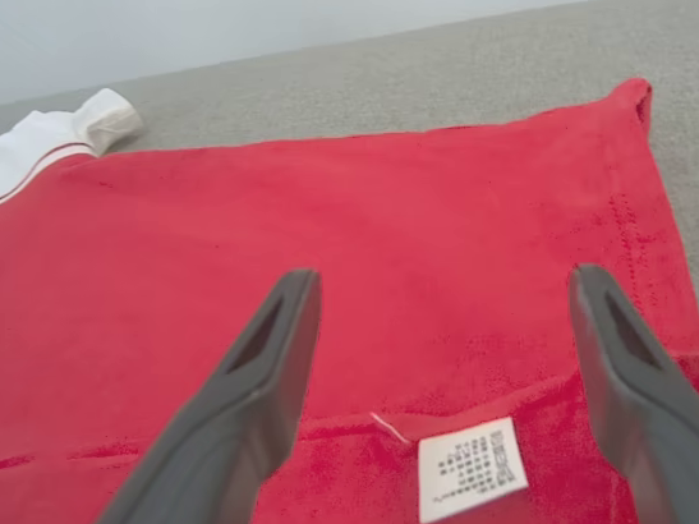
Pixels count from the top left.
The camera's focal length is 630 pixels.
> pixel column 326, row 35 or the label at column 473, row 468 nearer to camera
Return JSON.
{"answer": "label at column 473, row 468"}
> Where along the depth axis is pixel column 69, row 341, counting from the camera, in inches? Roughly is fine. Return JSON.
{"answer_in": 11}
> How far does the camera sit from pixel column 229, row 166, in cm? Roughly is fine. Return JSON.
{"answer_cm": 31}
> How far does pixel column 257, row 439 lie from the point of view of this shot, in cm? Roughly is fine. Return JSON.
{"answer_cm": 9}
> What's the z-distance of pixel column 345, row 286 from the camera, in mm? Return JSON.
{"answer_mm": 242}
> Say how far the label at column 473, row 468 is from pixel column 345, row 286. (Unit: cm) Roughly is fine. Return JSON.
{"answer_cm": 10}
